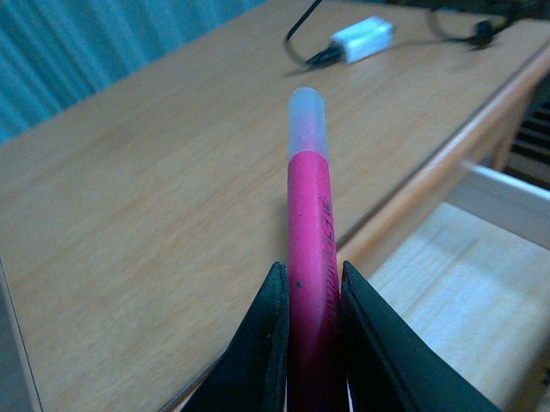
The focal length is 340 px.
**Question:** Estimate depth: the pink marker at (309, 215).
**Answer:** I'd say 10.9 cm.

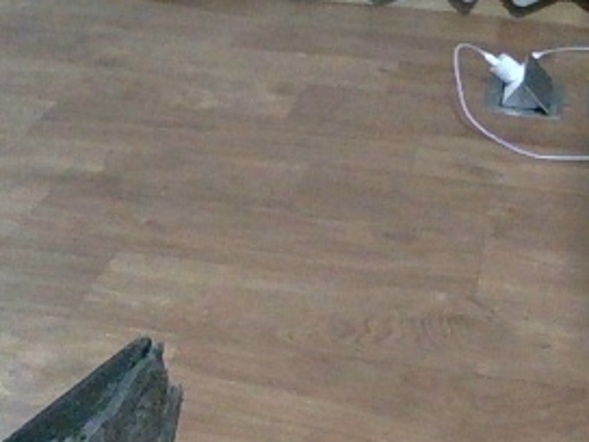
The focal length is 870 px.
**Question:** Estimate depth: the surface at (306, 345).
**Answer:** I'd say 89.3 cm.

